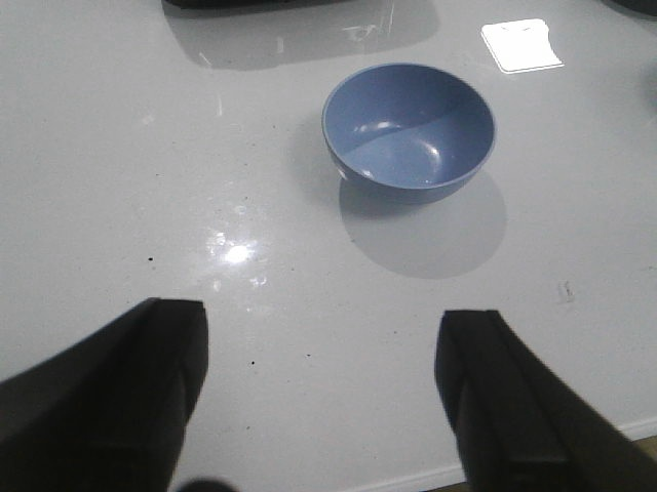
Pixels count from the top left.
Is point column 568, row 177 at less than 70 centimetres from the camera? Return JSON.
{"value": true}
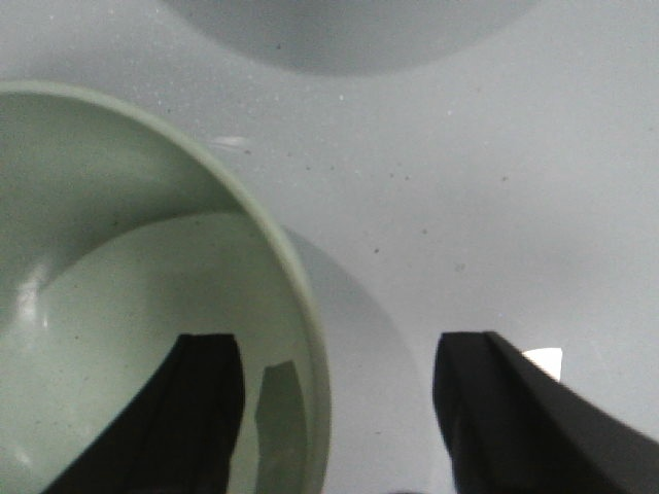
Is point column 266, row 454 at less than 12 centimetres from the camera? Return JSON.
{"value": false}
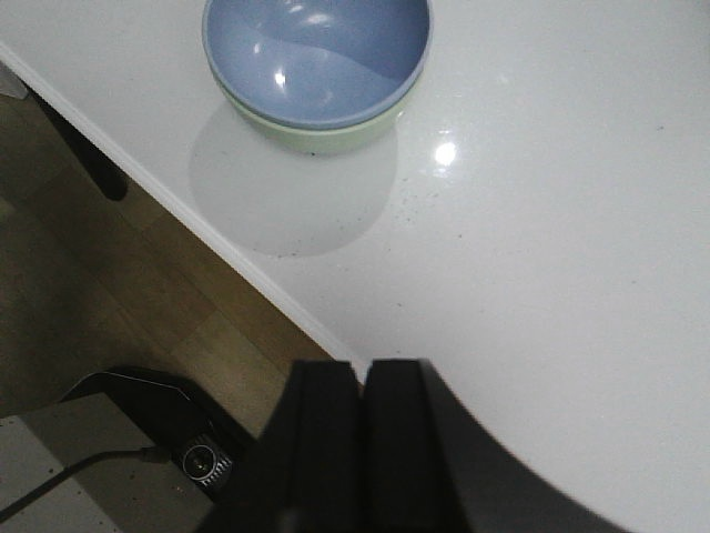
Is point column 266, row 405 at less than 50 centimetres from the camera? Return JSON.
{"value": false}
